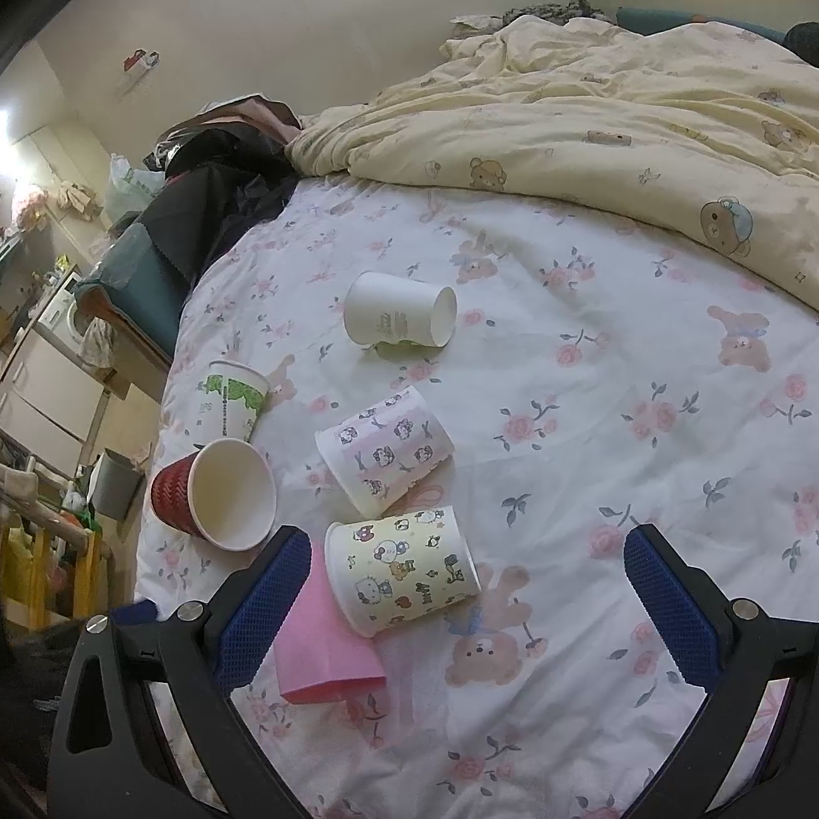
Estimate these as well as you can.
the pink cup at (323,663) is the destination; in depth from the camera, the white cup at (382,308) goes closer
Toward the white cup at (382,308), the pink cup at (323,663) must move in the image in this vertical direction: up.
